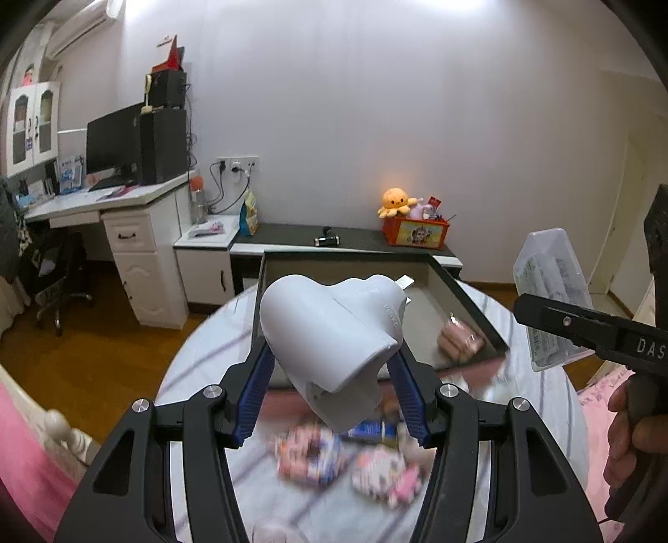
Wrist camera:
Is point 512,326 nearer the camera than point 522,216 is? True or false?
Answer: true
In this picture, how far from the camera is point 412,175 in centimeters? Just the number.
Answer: 134.6
If I'm looking through this camera, how far away is point 229,119 in centimeters? Just the number.
Answer: 113.6
Report the depth value at point 425,143. Report lengths in centimeters. Just the number.
Answer: 124.4
how far point 425,143 from point 512,326
Report lengths in centimeters. Just the number.
Answer: 124.3
